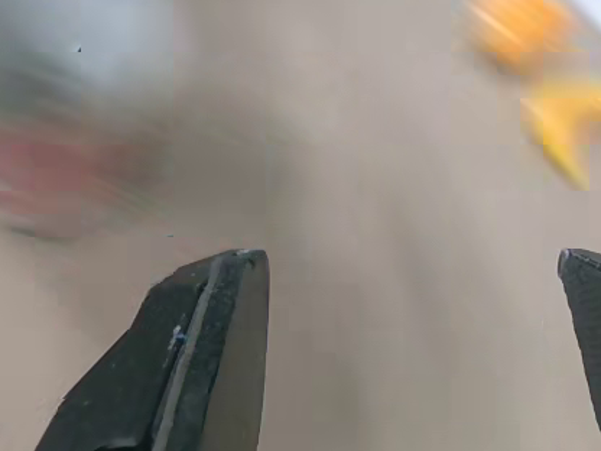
Depth-wise, pixel (523, 112) or pixel (252, 362): which comes first?
Answer: Pixel (252, 362), I think.
Compute the norm of the vector from pixel (97, 369) to pixel (252, 362).
Answer: About 0.9 inches, straight-line.
Can you tell how far pixel (473, 71) is from the camera?
Answer: The depth is 18.4 inches.
